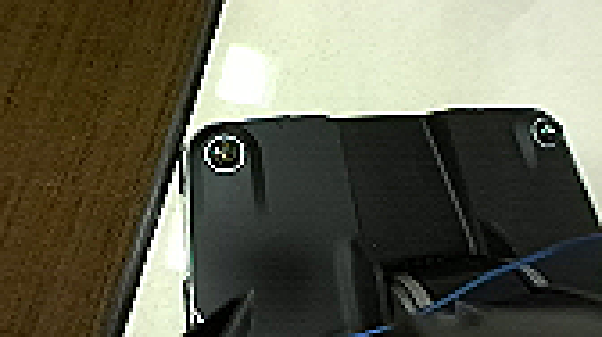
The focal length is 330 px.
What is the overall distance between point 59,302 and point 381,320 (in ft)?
2.07

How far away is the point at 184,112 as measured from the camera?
0.75 m

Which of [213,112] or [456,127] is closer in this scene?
[456,127]

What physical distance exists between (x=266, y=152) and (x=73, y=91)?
53.4cm

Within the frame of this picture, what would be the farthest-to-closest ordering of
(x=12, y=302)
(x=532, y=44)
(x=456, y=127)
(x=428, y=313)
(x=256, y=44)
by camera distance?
(x=532, y=44) → (x=256, y=44) → (x=12, y=302) → (x=456, y=127) → (x=428, y=313)

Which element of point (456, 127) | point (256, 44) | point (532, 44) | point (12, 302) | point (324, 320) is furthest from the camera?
point (532, 44)

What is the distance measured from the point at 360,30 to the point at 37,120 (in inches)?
31.59

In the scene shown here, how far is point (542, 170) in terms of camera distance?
549 millimetres

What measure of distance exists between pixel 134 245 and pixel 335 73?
62.6cm

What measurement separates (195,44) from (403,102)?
553mm

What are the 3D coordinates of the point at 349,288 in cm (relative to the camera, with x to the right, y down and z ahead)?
(6.4, 15.9, 43.0)

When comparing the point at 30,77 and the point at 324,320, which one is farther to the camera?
the point at 30,77

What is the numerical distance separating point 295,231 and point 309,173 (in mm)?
85

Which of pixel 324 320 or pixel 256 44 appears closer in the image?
pixel 324 320

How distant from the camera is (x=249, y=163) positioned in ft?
1.52

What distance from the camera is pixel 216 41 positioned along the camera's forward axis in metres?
0.80

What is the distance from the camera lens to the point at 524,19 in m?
1.03

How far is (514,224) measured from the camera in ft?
1.67

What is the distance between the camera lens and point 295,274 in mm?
431

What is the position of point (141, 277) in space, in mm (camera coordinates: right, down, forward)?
(-329, 226, 670)

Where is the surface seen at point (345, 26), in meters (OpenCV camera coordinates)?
(0.123, -0.388, 0.888)

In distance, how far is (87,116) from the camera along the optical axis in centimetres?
71.0

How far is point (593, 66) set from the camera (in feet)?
3.40
